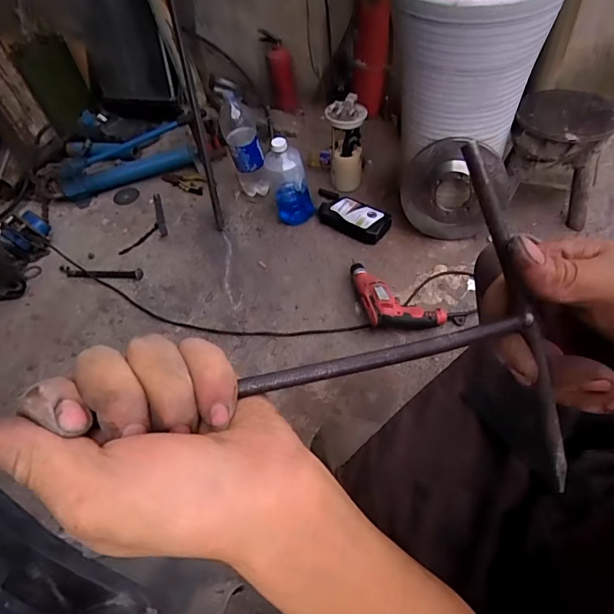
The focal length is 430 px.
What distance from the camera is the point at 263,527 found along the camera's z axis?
0.158 meters

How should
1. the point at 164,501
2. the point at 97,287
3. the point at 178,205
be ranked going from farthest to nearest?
the point at 178,205 > the point at 97,287 > the point at 164,501

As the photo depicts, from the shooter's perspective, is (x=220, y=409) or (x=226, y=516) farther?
(x=220, y=409)

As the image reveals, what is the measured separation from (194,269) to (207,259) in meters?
0.049

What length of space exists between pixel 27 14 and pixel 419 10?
5.620 ft

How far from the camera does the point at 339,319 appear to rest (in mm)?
1133

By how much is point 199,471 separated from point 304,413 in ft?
2.667

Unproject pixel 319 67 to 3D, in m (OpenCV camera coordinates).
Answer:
(0.050, -0.884, 1.618)

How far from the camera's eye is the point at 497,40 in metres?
0.861

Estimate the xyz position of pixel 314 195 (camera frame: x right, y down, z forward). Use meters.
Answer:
(0.029, -0.393, 1.542)

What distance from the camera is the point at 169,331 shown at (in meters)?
1.183

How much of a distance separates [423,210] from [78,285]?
1.033 m

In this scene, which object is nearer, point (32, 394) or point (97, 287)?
point (32, 394)

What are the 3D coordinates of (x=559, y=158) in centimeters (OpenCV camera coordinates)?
(65.7, -38.3, 107.9)

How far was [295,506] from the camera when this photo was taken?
171mm

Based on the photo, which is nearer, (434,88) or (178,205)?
(434,88)

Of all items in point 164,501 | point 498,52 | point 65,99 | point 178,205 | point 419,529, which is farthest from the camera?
point 65,99

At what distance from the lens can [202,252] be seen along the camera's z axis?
136.8 cm

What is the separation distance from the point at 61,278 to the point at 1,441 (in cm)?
135.1

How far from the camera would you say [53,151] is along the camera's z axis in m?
1.762

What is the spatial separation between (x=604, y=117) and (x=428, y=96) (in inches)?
18.62

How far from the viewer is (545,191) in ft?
3.833

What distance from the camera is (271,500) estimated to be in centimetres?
16.4
